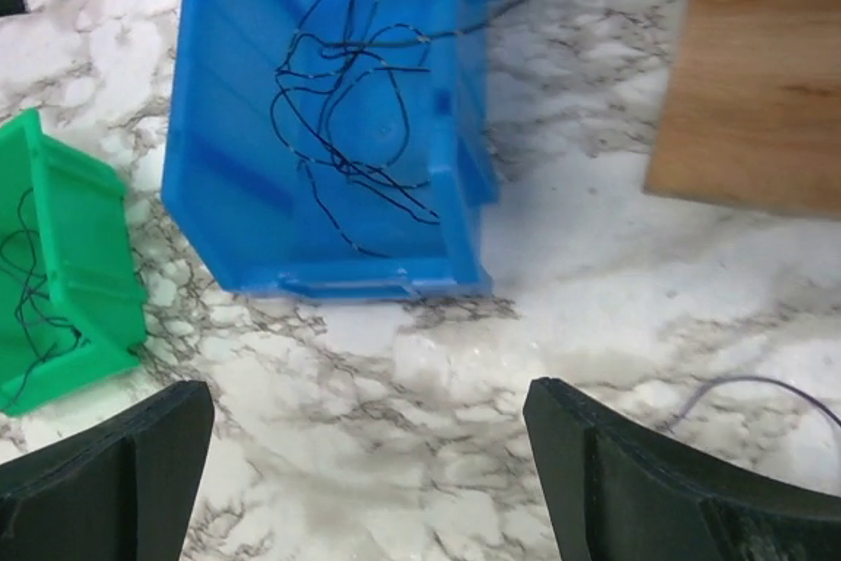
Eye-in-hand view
Want to know: the green bin seen at column 15, row 180 or the blue bin seen at column 278, row 221, nearer the gripper tips? -> blue bin
Does the end effector have to travel left to line up with the wooden board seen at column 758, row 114? Answer yes or no. -> No
I need the approach-axis distance from the fingertips to the wooden board. [millimeters] -> 182
